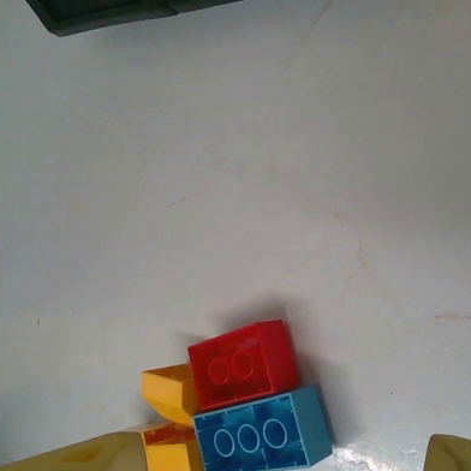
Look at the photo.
| width (the small blue brick) | 3 cm |
